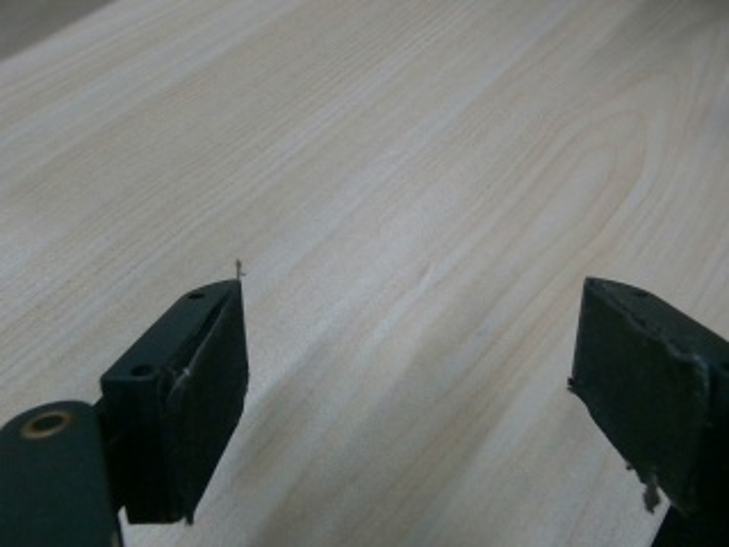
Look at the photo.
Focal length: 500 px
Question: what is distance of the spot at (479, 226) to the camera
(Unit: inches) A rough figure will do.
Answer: I'd estimate 6 in.

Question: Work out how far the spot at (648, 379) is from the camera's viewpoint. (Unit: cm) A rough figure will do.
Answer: It's roughly 7 cm from the lens.

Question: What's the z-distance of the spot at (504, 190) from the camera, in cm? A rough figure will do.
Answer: It's about 16 cm away.

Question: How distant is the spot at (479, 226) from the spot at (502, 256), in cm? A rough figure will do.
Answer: Best guess: 1 cm.

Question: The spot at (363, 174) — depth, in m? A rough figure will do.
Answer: It's 0.16 m away.

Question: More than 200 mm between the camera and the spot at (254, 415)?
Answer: no

